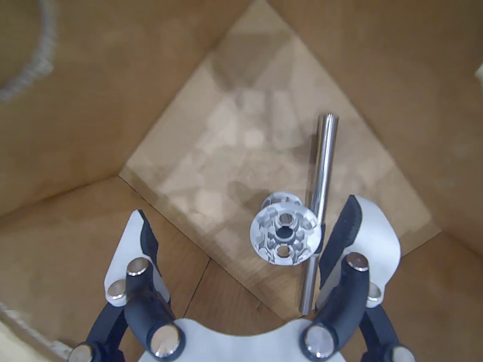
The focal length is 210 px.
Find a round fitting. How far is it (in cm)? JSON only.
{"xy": [285, 231], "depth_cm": 18.2}
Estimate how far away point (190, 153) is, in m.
0.22
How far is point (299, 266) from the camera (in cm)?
25.2
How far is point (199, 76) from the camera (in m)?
0.20
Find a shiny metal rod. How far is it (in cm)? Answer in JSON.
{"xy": [327, 129], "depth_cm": 19.2}
